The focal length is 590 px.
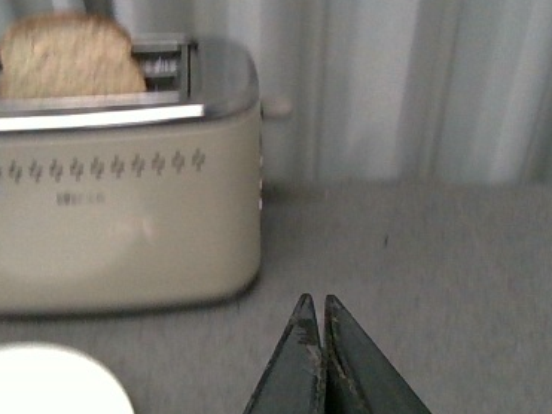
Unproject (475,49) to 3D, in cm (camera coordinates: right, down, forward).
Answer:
(20.3, -16.0, 60.3)

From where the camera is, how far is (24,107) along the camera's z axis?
378 millimetres

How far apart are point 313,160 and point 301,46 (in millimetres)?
137

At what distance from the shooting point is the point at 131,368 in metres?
0.44

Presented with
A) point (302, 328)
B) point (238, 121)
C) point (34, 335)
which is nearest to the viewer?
point (302, 328)

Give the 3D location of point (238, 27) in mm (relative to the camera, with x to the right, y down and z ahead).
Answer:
(-37, -176, 571)

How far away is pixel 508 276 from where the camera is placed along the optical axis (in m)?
0.52

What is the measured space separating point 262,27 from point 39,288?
0.30m

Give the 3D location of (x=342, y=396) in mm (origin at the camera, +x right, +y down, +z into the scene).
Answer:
(9, 25, 79)

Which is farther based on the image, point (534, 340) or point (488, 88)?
point (488, 88)

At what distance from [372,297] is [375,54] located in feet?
0.79

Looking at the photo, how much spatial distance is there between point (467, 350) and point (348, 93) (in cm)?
29.1

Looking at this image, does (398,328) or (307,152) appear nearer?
(398,328)

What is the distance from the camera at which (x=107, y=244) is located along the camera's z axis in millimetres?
422

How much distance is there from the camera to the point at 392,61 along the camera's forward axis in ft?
1.89

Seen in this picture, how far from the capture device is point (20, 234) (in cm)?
40.9

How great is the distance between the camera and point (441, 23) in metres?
0.58

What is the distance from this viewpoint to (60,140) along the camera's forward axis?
1.212 ft

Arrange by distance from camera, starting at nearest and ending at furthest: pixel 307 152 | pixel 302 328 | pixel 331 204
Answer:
pixel 302 328
pixel 331 204
pixel 307 152

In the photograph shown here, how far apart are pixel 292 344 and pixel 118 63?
357mm

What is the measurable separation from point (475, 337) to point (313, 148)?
0.940 feet

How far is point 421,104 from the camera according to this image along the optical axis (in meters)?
0.62
